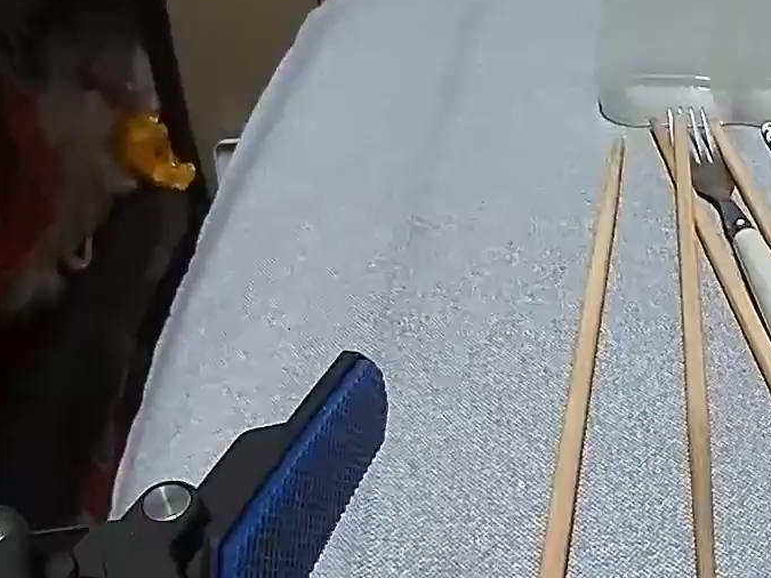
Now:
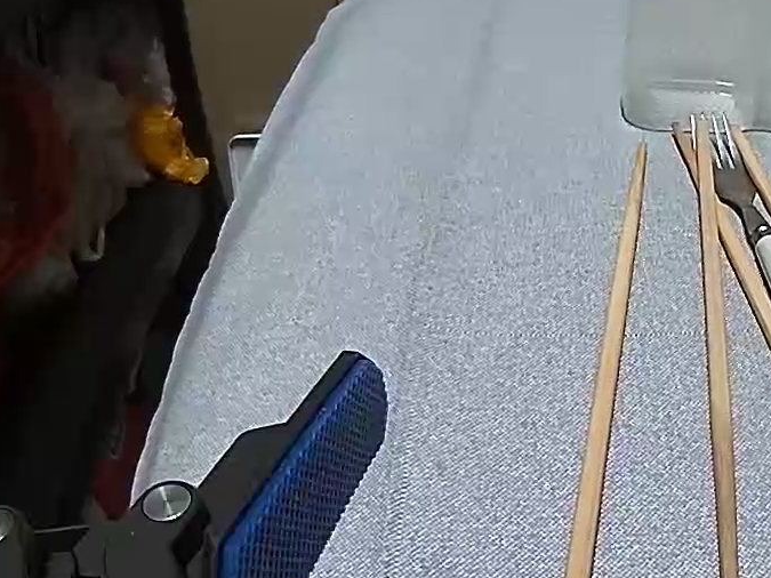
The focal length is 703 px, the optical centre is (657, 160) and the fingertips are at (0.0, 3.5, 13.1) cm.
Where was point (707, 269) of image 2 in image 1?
[684, 263]
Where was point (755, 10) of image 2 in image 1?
[731, 4]
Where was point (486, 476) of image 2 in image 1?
[459, 476]
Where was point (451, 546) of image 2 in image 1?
[425, 546]
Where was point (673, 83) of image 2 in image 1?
[650, 79]
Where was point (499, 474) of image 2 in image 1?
[473, 473]
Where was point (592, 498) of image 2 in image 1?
[567, 496]
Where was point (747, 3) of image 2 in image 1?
out of view
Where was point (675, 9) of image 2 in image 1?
[650, 5]
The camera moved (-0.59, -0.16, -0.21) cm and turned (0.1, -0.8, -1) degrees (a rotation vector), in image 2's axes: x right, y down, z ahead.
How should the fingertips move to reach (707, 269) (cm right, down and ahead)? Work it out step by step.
Match in image 1: (684, 263)
Lens distortion: small
Without the rotation = (684, 263) rotated by (-0.1, 0.8, 1) degrees = (692, 265)
Disparity in x = 692 − 707 = -15 px
Pixels from centre = 692 − 657 = 35 px
Depth = (focal length × move right − pixels from centre × move ahead) ÷ disparity = (703 × (-0.59) − 35 × (-0.21)) ÷ (-15) = (-414.77 − (-7.35)) ÷ (-15) = -407.42 ÷ (-15) = 27.2 cm
Right of the camera = (x − centre x) × depth ÷ focal length = (707 − 657) × 27.2 ÷ 703 = 1.9 cm
Down from the camera = (y − centre y) × depth ÷ focal length = (269 − 160) × 27.2 ÷ 703 = 4.2 cm
Offset = (right, down, depth) − fingertips = (1.9, 4.2, 27.2) − (0.0, 3.5, 13.1) = (1.9, 0.7, 14.1) cm
Would the fingertips close on that exact spot? no
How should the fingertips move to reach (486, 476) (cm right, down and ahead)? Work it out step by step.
Match in image 1: (459, 476)
Lens distortion: too large to triangulate
Depth ≈ 18.0 cm
Right of the camera ≈ -4.8 cm
Down from the camera ≈ 9.0 cm
Offset = (right, down, depth) − fingertips = (-4.8, 9.0, 18.0) − (0.0, 3.5, 13.1) = (-4.8, 5.5, 4.9) cm
Would the fingertips close on that exact spot? no
